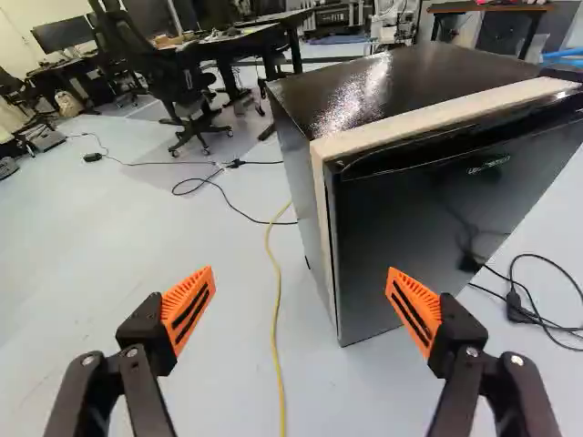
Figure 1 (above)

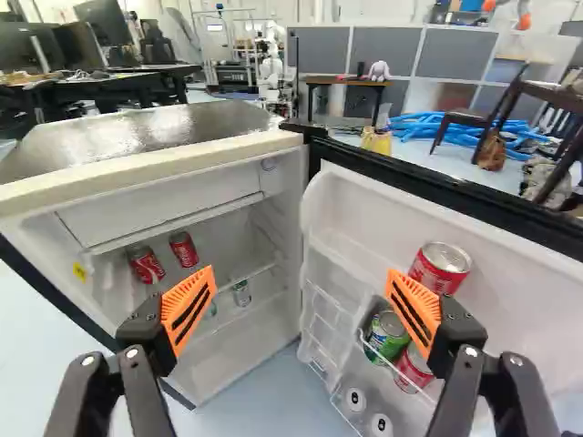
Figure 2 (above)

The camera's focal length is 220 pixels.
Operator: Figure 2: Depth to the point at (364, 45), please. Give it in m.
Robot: 2.64 meters
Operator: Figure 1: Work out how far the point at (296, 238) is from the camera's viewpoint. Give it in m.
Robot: 1.19 meters
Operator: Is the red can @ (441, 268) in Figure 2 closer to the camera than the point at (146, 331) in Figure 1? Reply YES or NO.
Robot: NO
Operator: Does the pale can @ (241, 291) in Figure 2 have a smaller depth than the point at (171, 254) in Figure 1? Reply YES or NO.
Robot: YES
